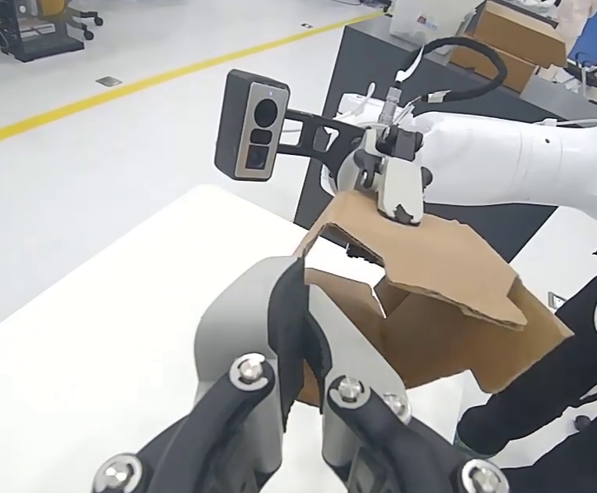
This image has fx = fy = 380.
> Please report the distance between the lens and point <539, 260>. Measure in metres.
2.103 metres
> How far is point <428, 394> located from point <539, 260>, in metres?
1.981 metres
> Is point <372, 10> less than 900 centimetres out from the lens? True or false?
true
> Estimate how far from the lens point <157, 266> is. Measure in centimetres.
59.6 centimetres
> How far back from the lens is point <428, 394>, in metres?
0.524 metres
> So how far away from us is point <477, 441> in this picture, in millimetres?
1041 millimetres
